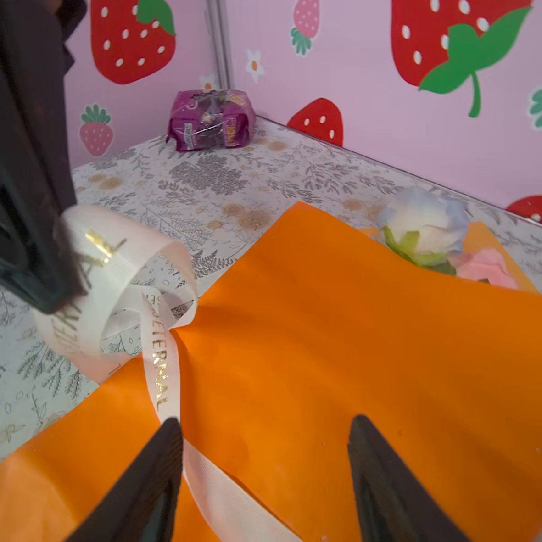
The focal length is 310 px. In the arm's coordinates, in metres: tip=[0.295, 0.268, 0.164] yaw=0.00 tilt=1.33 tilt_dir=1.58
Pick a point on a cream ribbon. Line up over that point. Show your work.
Cream ribbon: pixel (113, 244)
Spot straight below the gripper: (274, 532)
Error right in the image ≈ -0.038 m
Error up in the image ≈ 0.028 m
Image right, in the arm's axes = (cos(yaw), sin(yaw)) = (cos(0.00), sin(0.00)) = (1.000, 0.000)
Image up, in the arm's axes = (-sin(yaw), cos(yaw)) = (0.000, 1.000)
Move = error right × image right + error up × image up = -0.038 × (1.000, 0.000) + 0.028 × (0.000, 1.000) = (-0.038, 0.028) m
Goal = tip + move = (0.295, 0.268) + (-0.038, 0.028) = (0.257, 0.296) m
Length of the move = √((-0.038)² + 0.028²) = 0.047 m
Lined up before the move (within 0.02 m)? 0.047 ≥ 0.02, so no
